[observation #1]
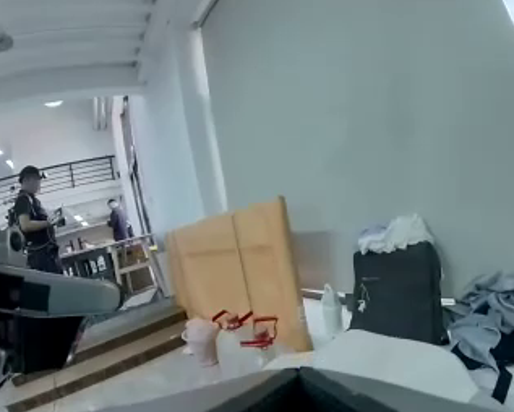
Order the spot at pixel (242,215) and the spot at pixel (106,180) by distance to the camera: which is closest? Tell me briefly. The nearer one is the spot at pixel (242,215).
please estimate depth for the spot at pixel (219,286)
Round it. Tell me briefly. Roughly 1.6 m.
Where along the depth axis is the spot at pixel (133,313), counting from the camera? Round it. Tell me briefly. 2.3 m.
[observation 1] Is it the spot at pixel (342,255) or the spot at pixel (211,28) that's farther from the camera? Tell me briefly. the spot at pixel (211,28)
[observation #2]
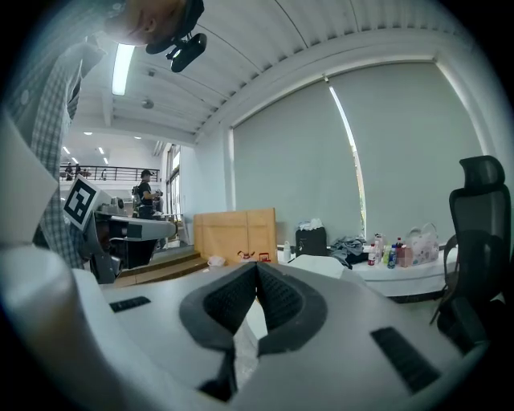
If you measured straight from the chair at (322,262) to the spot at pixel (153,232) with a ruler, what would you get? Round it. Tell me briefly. Close to 1.1 m.
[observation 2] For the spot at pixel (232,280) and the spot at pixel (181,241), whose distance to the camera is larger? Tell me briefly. Probably the spot at pixel (181,241).
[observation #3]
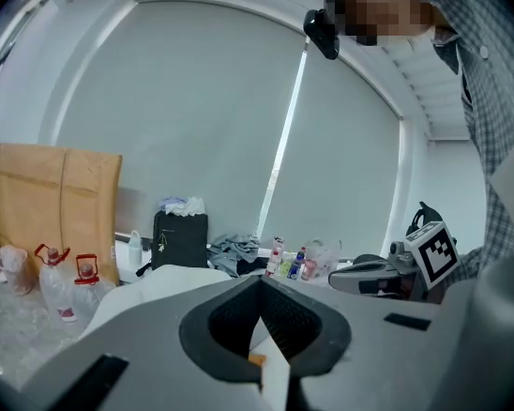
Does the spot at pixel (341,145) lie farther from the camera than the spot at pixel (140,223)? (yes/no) Yes.
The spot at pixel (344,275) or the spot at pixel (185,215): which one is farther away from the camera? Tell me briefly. The spot at pixel (185,215) is more distant.
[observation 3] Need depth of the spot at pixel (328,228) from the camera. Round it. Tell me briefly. I'd estimate 1.2 m.
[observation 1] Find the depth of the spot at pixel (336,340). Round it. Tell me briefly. Approximately 0.6 m.
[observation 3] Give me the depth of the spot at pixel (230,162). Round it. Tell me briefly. Its depth is about 0.9 m.
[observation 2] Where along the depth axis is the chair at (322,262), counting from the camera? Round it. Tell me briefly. About 0.9 m.
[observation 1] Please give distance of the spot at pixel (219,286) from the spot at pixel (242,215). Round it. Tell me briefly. Somewhere around 0.6 m.
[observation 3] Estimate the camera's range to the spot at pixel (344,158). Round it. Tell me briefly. Roughly 1.1 m from the viewpoint.
